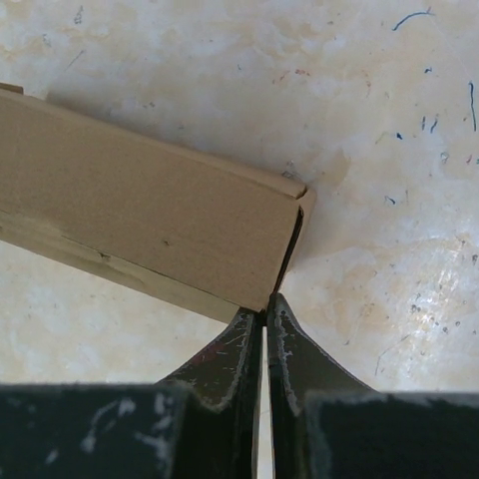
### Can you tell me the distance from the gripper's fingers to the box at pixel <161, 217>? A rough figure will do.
I estimate 5 centimeters.

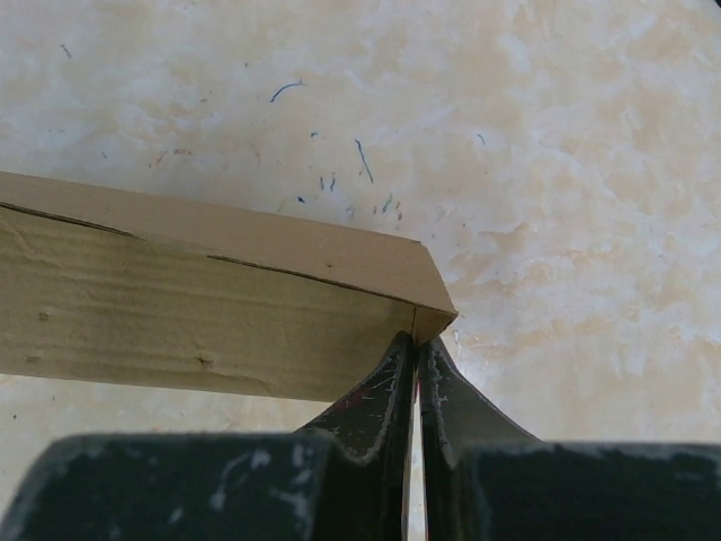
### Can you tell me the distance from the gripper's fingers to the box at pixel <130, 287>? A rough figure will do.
I estimate 8 centimeters.

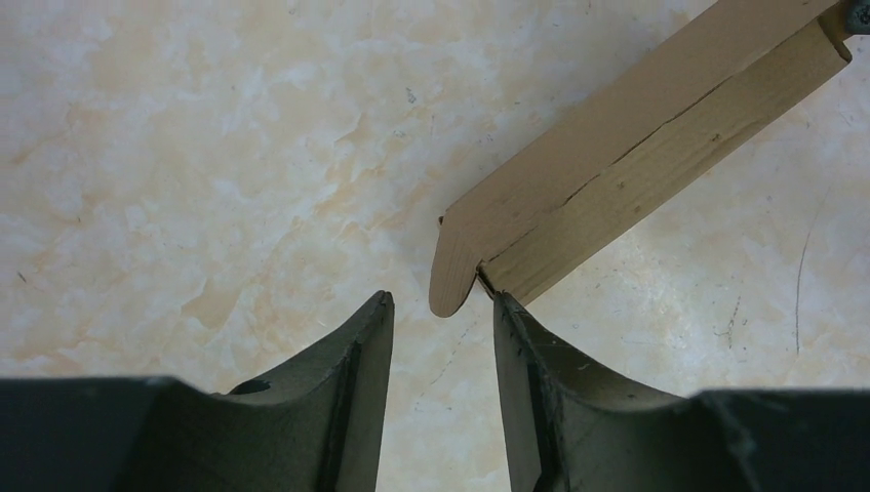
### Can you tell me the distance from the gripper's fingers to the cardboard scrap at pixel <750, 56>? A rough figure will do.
I estimate 15 centimeters.

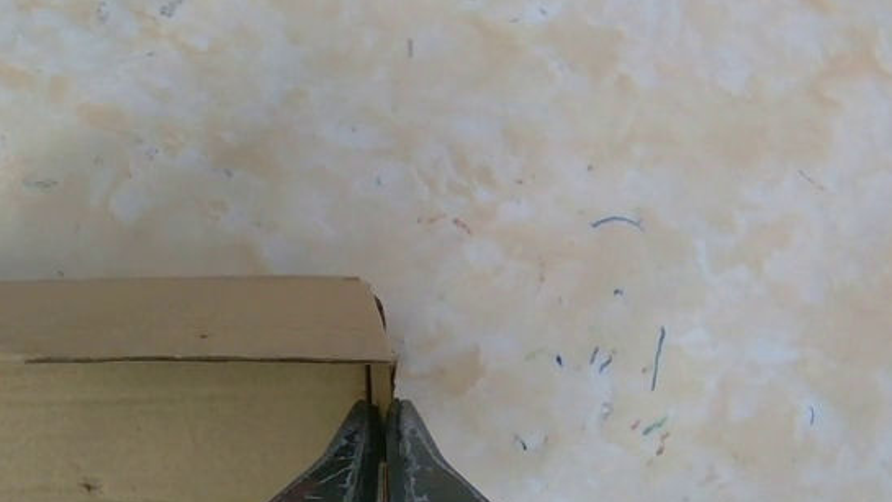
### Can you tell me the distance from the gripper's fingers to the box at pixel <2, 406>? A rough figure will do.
I estimate 7 centimeters.

